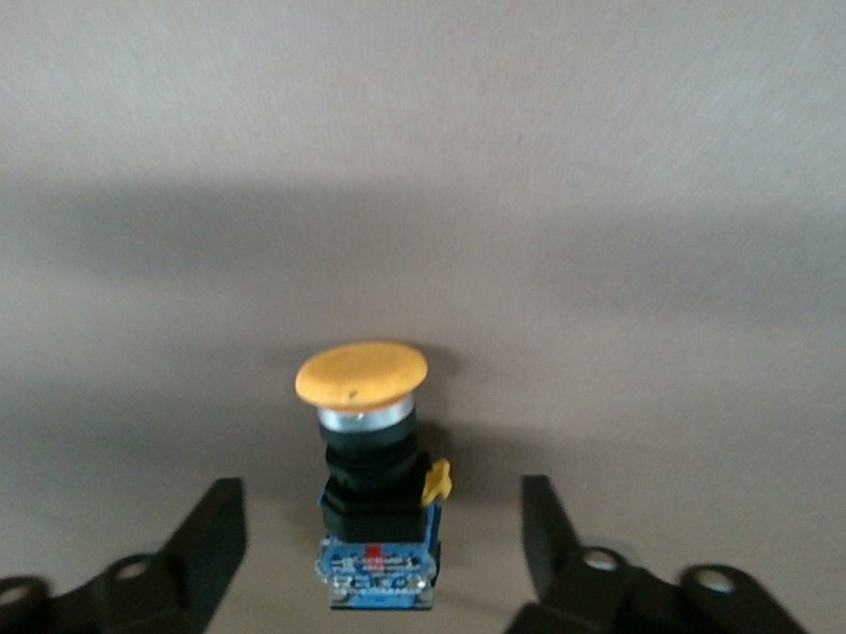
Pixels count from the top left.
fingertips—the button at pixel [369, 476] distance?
0.3 in

